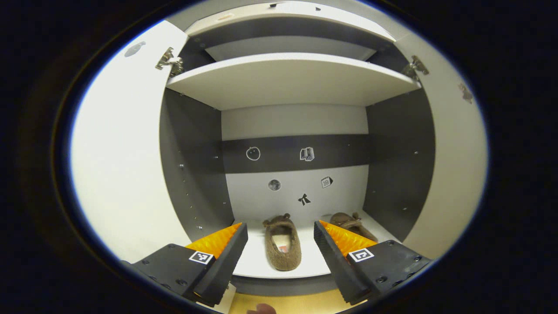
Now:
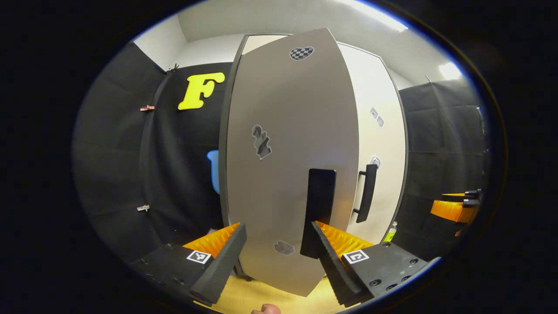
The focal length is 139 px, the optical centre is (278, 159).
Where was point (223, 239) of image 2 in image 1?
on the gripper
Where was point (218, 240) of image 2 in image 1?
on the gripper
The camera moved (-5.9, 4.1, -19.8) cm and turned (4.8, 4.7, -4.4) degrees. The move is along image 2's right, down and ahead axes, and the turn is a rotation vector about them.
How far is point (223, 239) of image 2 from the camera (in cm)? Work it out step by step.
Same point in image 1: it moves with the camera, so can't triangulate
Estimated depth ≈ 10.1 cm
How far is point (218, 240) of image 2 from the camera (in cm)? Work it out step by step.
Same point in image 1: it moves with the camera, so can't triangulate
Estimated depth ≈ 9.5 cm
